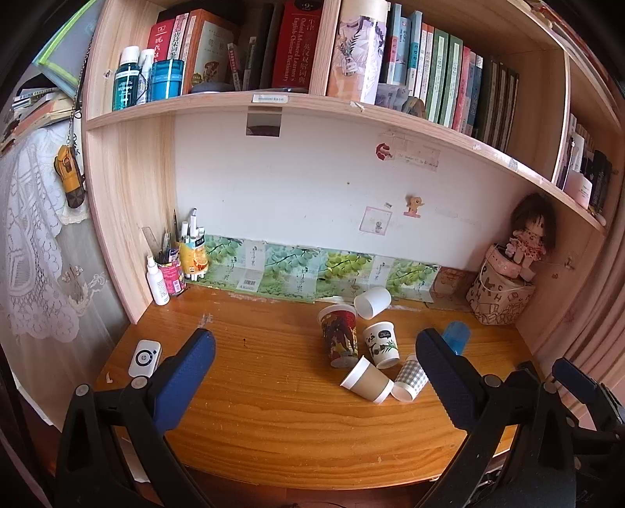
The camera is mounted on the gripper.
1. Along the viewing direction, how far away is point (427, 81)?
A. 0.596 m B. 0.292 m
B. 0.292 m
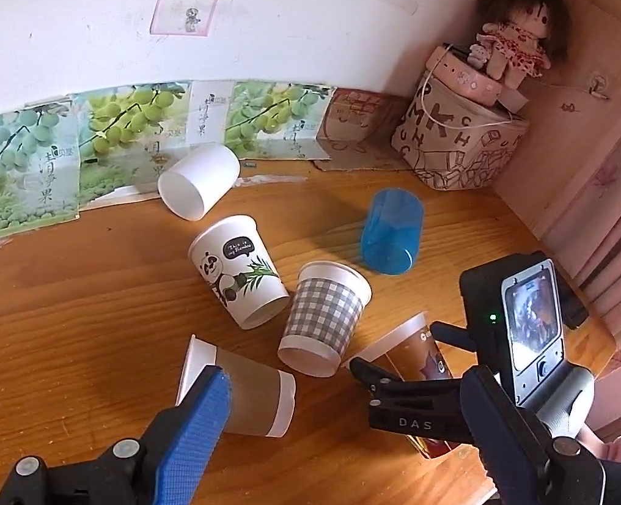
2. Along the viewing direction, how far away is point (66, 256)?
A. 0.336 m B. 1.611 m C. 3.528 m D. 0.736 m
A. 0.336 m
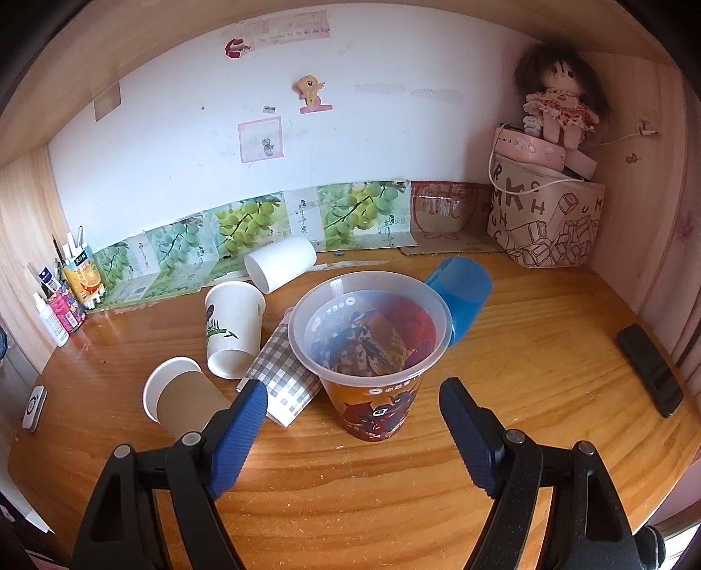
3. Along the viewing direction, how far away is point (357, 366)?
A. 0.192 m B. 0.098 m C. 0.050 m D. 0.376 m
A. 0.192 m
